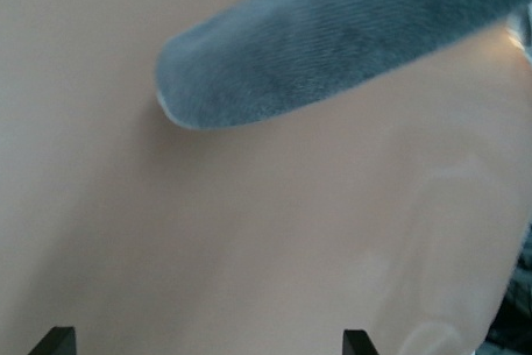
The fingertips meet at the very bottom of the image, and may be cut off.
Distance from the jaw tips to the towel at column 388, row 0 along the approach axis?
Roughly 8.3 cm.
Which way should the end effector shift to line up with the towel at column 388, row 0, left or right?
The answer is right.
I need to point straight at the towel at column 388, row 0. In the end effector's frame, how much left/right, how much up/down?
Go 8.8 cm to the right and 14.3 cm up.
